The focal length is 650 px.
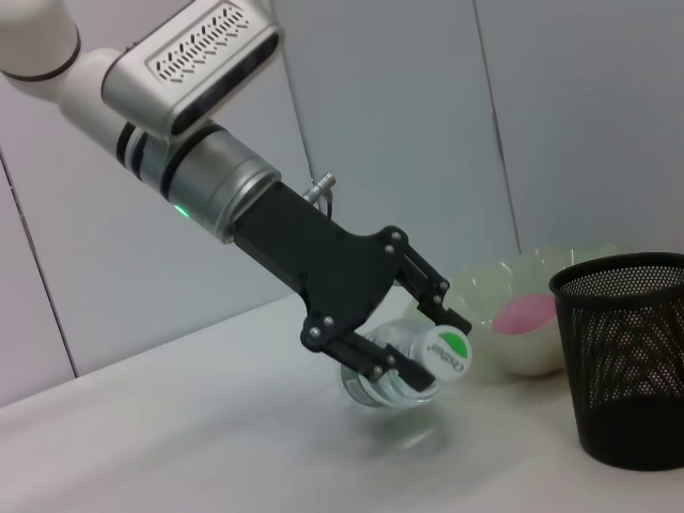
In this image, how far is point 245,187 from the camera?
371 millimetres

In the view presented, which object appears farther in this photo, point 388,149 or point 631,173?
point 388,149

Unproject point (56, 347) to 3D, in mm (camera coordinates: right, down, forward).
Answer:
(-359, 110, 800)

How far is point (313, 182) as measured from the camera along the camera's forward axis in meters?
0.99

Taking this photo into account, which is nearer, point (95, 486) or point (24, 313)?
point (95, 486)

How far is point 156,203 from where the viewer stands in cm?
86.3

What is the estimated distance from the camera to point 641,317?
336 mm

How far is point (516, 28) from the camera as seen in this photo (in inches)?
23.95

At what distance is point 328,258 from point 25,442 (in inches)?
16.96

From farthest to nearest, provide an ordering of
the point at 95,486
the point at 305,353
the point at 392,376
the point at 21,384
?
the point at 21,384, the point at 305,353, the point at 95,486, the point at 392,376

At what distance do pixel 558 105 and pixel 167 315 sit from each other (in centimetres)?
56.2

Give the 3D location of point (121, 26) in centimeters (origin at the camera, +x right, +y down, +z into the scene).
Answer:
(-28.9, -29.4, 82.8)

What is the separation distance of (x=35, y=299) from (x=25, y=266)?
0.04 meters

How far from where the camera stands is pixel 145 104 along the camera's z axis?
0.33 m

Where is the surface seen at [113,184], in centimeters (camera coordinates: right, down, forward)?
(-30.0, -9.4, 83.1)

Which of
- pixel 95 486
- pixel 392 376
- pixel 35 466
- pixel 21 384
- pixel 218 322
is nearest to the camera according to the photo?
pixel 392 376

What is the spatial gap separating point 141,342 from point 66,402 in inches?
5.87

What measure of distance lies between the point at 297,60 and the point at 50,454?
0.60 m

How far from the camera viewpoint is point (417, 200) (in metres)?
0.80

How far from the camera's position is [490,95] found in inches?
25.92

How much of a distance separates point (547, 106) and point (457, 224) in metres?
0.19

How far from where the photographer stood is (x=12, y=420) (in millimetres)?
708
